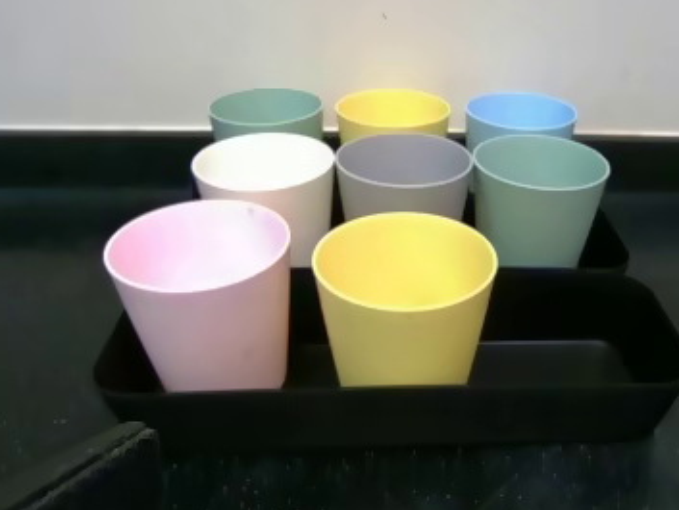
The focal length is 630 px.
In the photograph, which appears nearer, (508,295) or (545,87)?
(508,295)

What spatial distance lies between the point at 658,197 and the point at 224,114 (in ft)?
1.132

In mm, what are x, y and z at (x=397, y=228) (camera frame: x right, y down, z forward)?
(27, -12, 282)

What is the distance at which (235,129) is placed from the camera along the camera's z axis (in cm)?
42.1

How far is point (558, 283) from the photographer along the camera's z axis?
0.317 meters

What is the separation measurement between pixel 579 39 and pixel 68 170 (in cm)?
39.6

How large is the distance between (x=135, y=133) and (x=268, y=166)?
15.6cm

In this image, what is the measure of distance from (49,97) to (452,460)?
15.80 inches

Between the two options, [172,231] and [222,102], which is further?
[222,102]

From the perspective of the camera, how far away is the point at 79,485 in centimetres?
8.1

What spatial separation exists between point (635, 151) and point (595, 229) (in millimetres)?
145

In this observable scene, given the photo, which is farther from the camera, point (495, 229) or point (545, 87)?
point (545, 87)

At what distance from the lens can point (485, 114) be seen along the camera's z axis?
42.7 cm

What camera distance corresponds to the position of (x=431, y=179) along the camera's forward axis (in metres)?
0.380

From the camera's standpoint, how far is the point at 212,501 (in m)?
0.266

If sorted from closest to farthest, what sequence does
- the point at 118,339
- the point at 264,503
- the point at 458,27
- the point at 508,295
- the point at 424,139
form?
the point at 264,503 < the point at 118,339 < the point at 508,295 < the point at 424,139 < the point at 458,27

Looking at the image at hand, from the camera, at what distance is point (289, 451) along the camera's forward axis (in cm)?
28.4

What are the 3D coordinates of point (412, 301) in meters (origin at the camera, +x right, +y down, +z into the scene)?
(0.036, 0.022, 0.296)

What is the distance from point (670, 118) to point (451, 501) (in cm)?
36.9

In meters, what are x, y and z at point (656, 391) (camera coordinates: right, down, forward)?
(0.137, 0.059, 0.251)

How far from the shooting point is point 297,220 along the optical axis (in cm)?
33.9

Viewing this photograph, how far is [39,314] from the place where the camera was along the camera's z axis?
0.386 m

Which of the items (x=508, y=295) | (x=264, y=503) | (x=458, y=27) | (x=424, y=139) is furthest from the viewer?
(x=458, y=27)
